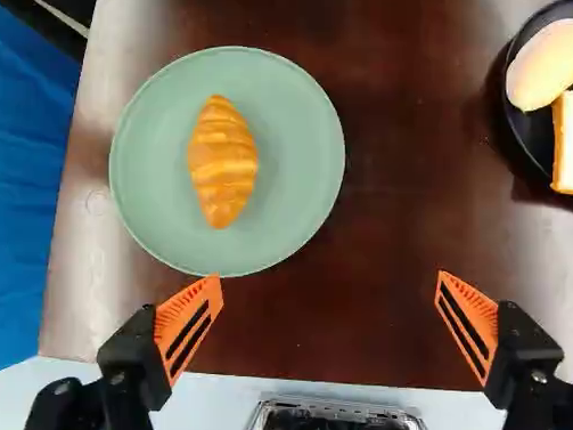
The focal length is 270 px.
Q1. In this picture, how far from the camera is point (x=253, y=100), in cm?
A1. 32.2

Q2. In this picture, how far from the camera is point (x=103, y=319), in cm?
A2. 32.6

Q3. In this picture, how far from the camera is point (x=425, y=84), in cm?
A3. 29.7

Q4. In this picture, how far from the camera is point (x=55, y=27), in cm?
A4. 47.4

Q5. In this picture, how far from the camera is point (x=528, y=428), in cm?
A5. 7.5

Q6. In this picture, how far from the camera is point (x=199, y=362), in cm?
A6. 30.1

Q7. How far are point (x=115, y=254) and point (x=103, y=319) from each other, in cm?
A7. 7.1

